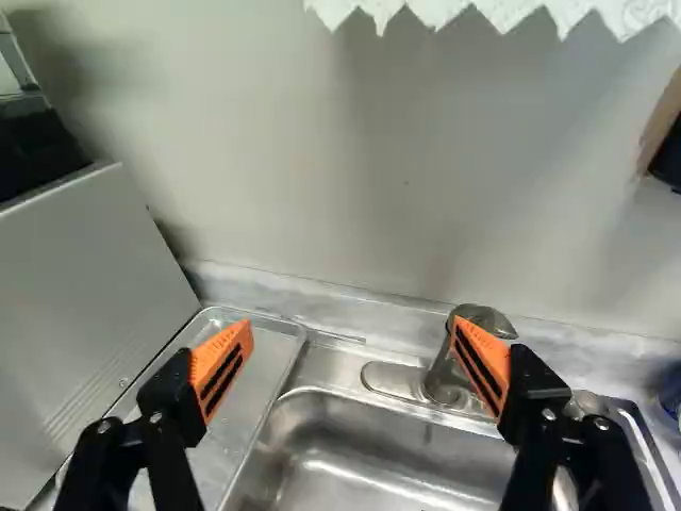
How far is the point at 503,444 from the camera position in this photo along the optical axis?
0.37 m

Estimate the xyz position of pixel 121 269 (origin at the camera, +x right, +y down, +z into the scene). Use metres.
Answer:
(-0.328, 0.006, 0.356)

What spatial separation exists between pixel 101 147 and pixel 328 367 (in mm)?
535

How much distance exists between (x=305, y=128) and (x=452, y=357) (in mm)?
346

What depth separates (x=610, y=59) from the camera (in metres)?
0.21

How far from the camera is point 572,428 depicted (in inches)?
3.98

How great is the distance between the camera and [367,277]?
1.466 ft

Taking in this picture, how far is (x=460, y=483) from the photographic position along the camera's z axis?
44.7 cm

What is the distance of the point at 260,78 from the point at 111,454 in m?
0.35

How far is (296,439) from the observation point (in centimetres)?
46.3

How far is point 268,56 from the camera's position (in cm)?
27.7

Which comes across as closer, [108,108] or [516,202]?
[516,202]

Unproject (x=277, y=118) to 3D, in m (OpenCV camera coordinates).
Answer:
(-0.093, -0.185, 0.316)

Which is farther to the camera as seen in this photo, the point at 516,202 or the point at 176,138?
the point at 176,138

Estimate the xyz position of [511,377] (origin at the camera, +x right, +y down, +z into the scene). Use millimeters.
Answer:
(73, 51, 115)

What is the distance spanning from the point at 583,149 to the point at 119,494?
0.43 meters

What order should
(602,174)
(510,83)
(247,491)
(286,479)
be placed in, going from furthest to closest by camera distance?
(286,479) → (247,491) → (602,174) → (510,83)

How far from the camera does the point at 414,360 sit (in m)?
0.46

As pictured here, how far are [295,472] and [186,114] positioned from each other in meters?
0.63

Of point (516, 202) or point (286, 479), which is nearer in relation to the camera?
point (516, 202)

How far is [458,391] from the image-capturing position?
0.36 metres

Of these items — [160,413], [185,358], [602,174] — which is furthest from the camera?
[602,174]

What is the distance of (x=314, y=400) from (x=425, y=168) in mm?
401
